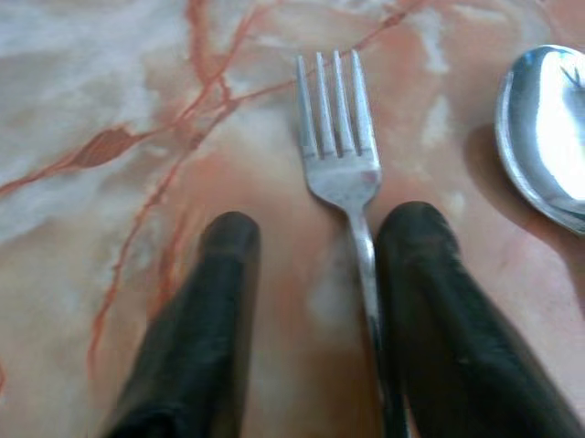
Query: At what distance from the camera does the point at (56, 268) appear?
Result: 11.0 cm
Query: Determine whether the point at (271, 127) or the point at (260, 302) is closer to the camera.
Result: the point at (260, 302)
Query: which is nearer, the silver fork @ (339, 155) or the point at (377, 330)
Result: the point at (377, 330)
Query: Could you tell me how far apart the silver fork @ (339, 155) and the point at (271, 127) really are?
Result: 2.7 cm
Query: how far between the point at (244, 121) and the point at (556, 15)
Result: 13.5 cm
Query: Which is farther away in this picture, the point at (507, 298) or the point at (556, 15)?
Result: the point at (556, 15)
Query: Roughly how far is the point at (377, 330) from the point at (56, 268) in the actual scene?
Result: 9.5 cm
Query: Tell me how far into the scene the point at (244, 121) sits, measured from the camera.
Result: 13.2 cm
